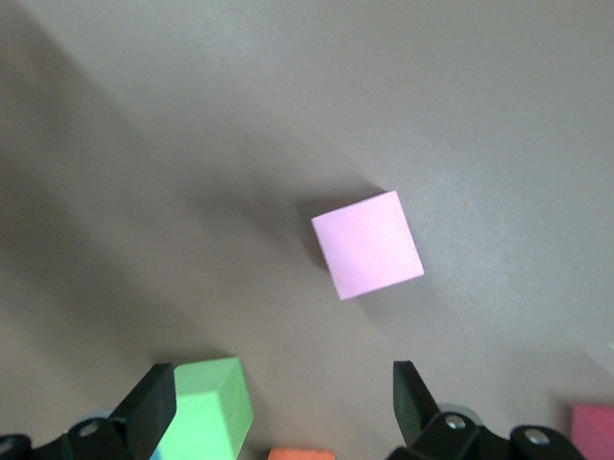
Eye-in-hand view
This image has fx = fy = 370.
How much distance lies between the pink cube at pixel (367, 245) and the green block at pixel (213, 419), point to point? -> Approximately 17.5 centimetres
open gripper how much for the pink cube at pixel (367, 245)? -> Approximately 5.7 centimetres
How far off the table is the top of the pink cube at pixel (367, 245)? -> Approximately 6.8 centimetres
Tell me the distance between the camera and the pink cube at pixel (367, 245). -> Approximately 24.1 centimetres
